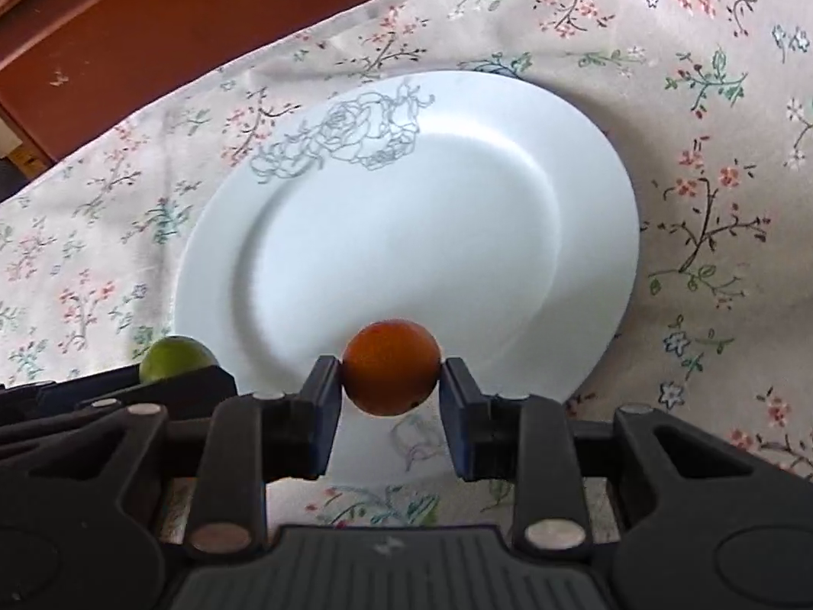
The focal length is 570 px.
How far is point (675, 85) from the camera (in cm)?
23.5
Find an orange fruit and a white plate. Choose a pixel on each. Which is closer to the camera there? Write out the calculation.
Orange fruit: pixel (392, 363), depth ≈ 13.8 cm
White plate: pixel (464, 204), depth ≈ 24.0 cm
Depths: 13.8 < 24.0
Closer to the camera: orange fruit
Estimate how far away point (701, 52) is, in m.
0.236
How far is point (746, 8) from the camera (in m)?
0.191
